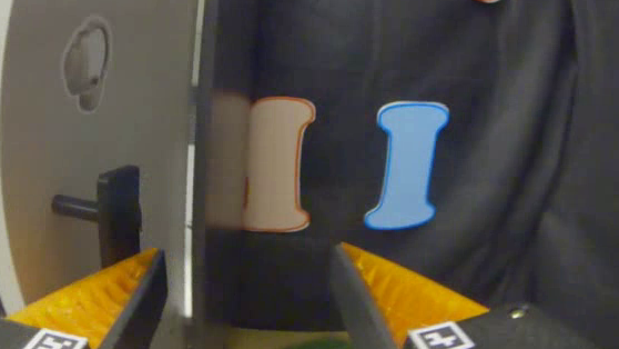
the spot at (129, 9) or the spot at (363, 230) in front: the spot at (129, 9)
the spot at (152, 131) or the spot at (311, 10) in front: the spot at (152, 131)
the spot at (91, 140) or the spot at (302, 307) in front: the spot at (91, 140)
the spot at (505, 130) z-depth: 72.9cm
